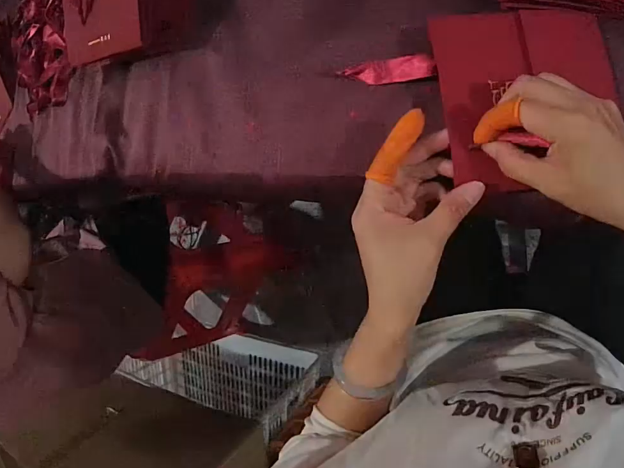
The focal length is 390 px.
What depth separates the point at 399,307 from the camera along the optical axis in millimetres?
268

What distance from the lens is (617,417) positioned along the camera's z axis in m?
0.186

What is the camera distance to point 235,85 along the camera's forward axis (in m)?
0.348

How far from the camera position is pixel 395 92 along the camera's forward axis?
0.293 metres

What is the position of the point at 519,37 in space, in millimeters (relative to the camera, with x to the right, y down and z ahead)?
(146, -153, 238)

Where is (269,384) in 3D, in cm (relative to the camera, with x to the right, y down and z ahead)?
(-15.7, 49.4, 123.4)

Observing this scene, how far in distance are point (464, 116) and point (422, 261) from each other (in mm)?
108

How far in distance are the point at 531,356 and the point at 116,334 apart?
75.9 cm

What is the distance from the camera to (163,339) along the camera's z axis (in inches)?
32.83

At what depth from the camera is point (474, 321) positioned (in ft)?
1.509

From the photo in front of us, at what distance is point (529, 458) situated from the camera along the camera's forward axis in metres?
0.202

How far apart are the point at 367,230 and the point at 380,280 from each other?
3.6 cm

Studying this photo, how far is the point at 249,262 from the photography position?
1.233m

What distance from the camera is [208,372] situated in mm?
1338

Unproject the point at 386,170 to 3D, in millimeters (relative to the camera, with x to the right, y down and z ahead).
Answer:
(49, -43, 257)

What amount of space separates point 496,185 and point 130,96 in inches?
15.68

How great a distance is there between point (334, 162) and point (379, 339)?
14.5cm
